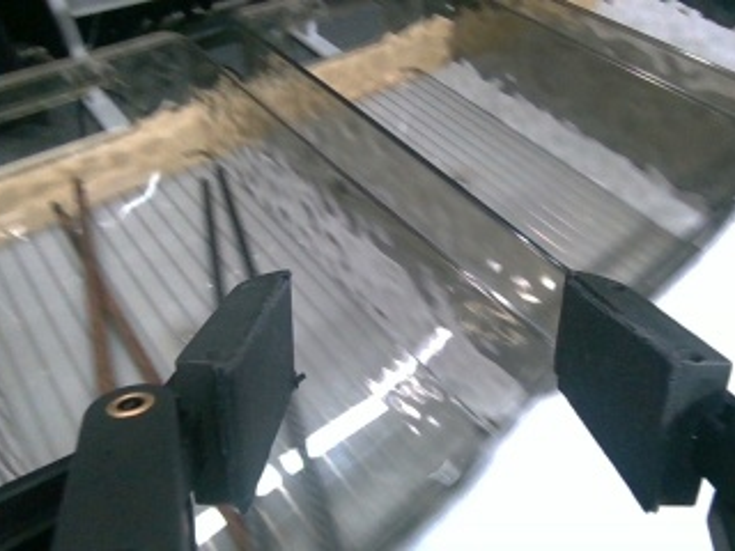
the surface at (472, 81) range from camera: 37 cm
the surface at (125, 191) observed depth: 29 cm
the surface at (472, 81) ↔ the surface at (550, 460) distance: 27 cm
